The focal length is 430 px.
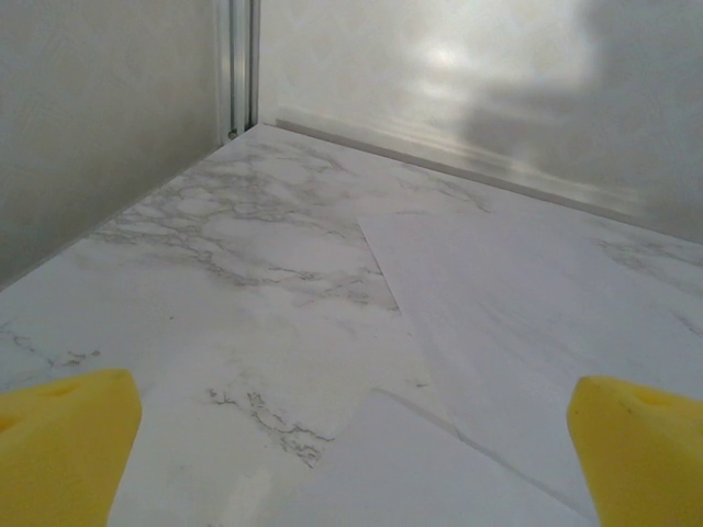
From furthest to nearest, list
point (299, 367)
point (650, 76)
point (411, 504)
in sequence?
point (650, 76) → point (299, 367) → point (411, 504)

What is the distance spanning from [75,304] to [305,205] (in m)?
0.18

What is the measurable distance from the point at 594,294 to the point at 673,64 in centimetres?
21.5

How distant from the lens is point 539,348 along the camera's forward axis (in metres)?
0.27

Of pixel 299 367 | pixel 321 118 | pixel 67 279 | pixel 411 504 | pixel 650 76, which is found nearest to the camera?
pixel 411 504

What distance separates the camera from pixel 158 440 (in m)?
0.19

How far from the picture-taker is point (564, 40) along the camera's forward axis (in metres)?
0.38

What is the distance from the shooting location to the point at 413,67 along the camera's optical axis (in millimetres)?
430

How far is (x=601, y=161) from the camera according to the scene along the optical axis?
0.42 meters

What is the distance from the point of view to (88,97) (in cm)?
31.4

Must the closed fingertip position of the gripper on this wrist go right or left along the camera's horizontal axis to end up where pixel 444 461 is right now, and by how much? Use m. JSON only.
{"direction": "right", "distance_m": 0.044}

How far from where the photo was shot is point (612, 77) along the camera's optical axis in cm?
37.9

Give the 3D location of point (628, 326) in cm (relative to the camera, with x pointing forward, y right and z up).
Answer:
(30.0, 19.6, -4.6)

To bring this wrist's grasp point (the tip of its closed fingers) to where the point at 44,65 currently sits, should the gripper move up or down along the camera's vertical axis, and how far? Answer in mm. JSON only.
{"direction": "up", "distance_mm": 156}

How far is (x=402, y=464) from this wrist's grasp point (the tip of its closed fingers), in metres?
0.12

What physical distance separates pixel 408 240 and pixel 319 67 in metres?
0.24

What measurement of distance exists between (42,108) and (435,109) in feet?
1.12

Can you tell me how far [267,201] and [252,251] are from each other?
2.78 inches

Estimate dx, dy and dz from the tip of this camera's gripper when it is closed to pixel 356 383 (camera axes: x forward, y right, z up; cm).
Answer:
(13.5, 0.2, -3.6)

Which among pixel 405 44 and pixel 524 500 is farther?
pixel 405 44

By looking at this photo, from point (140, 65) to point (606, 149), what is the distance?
432mm

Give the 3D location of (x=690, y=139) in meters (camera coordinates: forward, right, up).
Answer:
(0.388, 0.310, 0.111)

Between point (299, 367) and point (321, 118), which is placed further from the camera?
point (321, 118)

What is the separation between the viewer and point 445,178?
0.44 meters

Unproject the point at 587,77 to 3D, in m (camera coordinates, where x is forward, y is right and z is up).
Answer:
(0.385, 0.215, 0.167)

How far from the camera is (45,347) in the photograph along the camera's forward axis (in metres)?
0.22

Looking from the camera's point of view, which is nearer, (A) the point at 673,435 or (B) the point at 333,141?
(A) the point at 673,435
